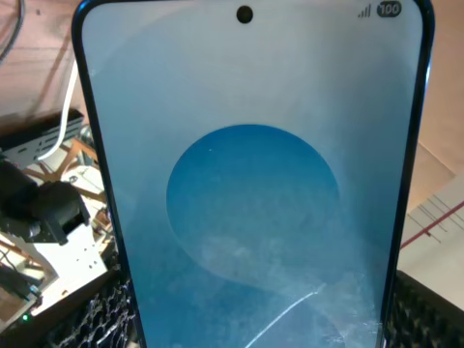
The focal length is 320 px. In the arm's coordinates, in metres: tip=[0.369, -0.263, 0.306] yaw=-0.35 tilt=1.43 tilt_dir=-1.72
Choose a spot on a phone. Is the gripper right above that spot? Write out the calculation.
Phone: at (254, 95)
Spot straight below the gripper: (255, 285)
Error right in the image: about 0.045 m
Error up in the image: about 0.011 m
Image right, in the arm's axes = (cos(yaw), sin(yaw)) = (cos(-0.35), sin(-0.35)) = (0.939, -0.343)
Image up, in the arm's axes = (-sin(yaw), cos(yaw)) = (0.343, 0.939)
Move = error right * image right + error up * image up = 0.045 * (0.939, -0.343) + 0.011 * (0.343, 0.939) = (0.046, -0.005) m
Target = tip + move = (0.369, -0.263) + (0.046, -0.005) = (0.415, -0.268) m
Length of the move = sqrt(0.046^2 + (-0.005)^2) = 0.046 m
Lined up (within 0.02 m)? 0.046 >= 0.02, so no
